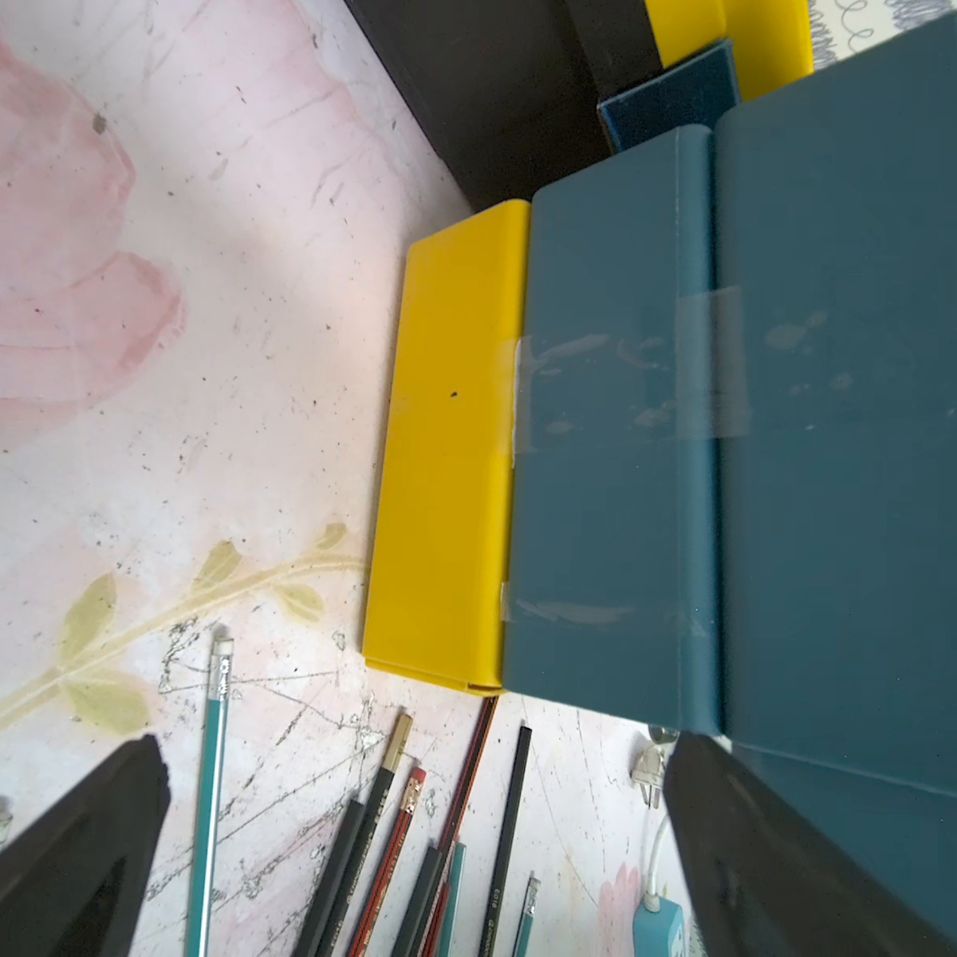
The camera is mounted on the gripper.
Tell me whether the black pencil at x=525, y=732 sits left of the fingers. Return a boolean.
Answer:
false
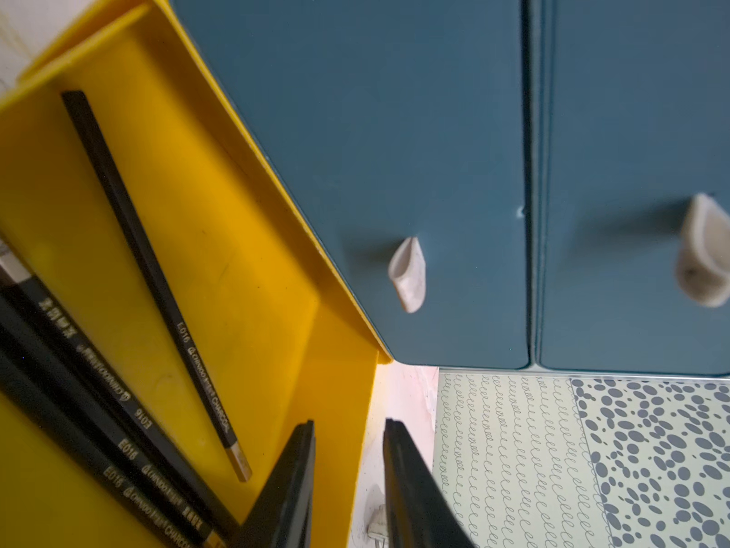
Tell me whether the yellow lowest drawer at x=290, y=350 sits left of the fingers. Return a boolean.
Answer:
true
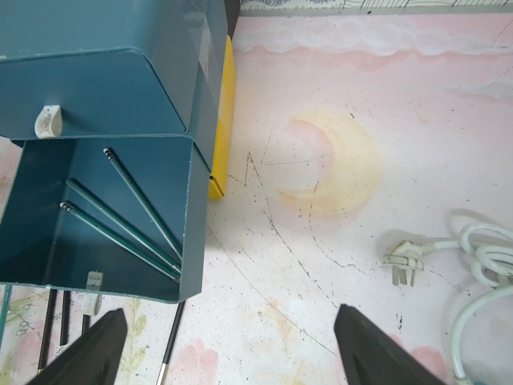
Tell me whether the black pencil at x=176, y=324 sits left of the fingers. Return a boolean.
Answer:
true
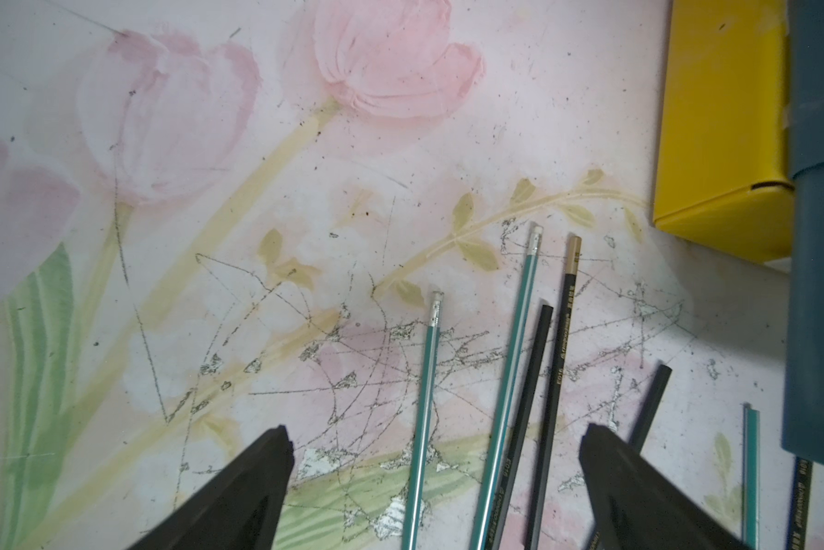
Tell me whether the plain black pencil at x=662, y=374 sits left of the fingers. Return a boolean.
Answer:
false
